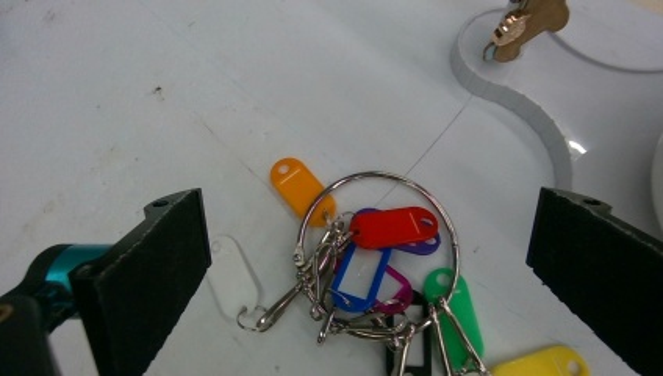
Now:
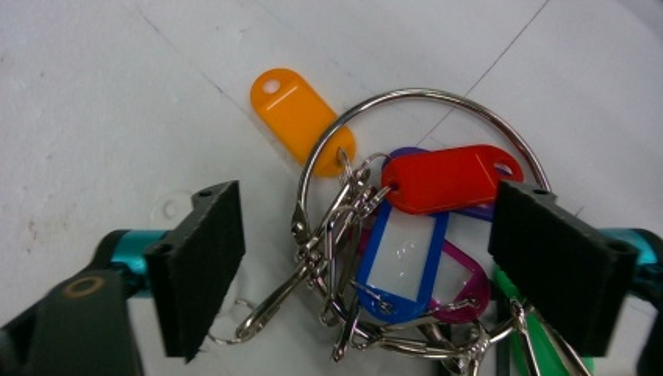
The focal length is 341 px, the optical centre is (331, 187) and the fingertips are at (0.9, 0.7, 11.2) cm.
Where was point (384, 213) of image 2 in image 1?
[351, 249]
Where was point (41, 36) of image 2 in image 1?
[138, 135]
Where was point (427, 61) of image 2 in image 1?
[382, 154]
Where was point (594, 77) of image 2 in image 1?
[484, 164]
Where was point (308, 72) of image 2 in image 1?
[307, 160]
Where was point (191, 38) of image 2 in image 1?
[233, 137]
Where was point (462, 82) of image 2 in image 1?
[403, 167]
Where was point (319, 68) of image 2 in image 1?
[314, 157]
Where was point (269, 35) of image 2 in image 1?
[283, 136]
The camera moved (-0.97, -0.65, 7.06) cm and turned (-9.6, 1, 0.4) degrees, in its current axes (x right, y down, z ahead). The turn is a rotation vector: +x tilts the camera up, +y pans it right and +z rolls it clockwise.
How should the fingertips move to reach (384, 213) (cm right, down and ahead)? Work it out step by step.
Same point in image 1: (351, 249)
Lens distortion: small
Corrected for the turn = (351, 249) rotated by (9.6, -1, -0.4) degrees = (345, 191)
Disparity in x = 345 − 384 = -39 px
Pixels from centre = 345 − 331 = 14 px
Depth = (focal length × move right − pixels from centre × move ahead) ÷ disparity = (341 × (-0.97) − 14 × 7.06) ÷ (-39) = (-330.77 − 98.84) ÷ (-39) = -429.61 ÷ (-39) = 11.0 cm
Right of the camera = (x − centre x) × depth ÷ focal length = (384 − 331) × 11.0 ÷ 341 = 1.7 cm
Down from the camera = (y − centre y) × depth ÷ focal length = (213 − 187) × 11.0 ÷ 341 = 0.8 cm
From the fingertips = (right, down, depth) − fingertips = (1.7, 0.8, 11.0) − (0.9, 0.7, 11.2) = (0.8, 0.1, -0.2) cm
Between the fingers? yes
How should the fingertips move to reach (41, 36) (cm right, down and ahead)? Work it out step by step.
Same point in image 1: (138, 135)
Lens distortion: small
Corrected for the turn = (138, 135) rotated by (9.6, -1, -0.4) degrees = (121, 75)
Disparity in x = 121 − 41 = 80 px
Pixels from centre = 121 − 331 = -210 px
Depth = (focal length × move right − pixels from centre × move ahead) ÷ disparity = (341 × (-0.97) − (-210) × 7.06) ÷ 80 = (-330.77 − (-1482.6)) ÷ 80 = 1151.83 ÷ 80 = 14.4 cm
Right of the camera ≈ -12.4 cm
Down from the camera ≈ -6.4 cm
From the fingertips = (right, down, depth) − fingertips = (-12.4, -6.4, 14.4) − (0.9, 0.7, 11.2) = (-13.3, -7.1, 3.2) cm
Between the fingers? no
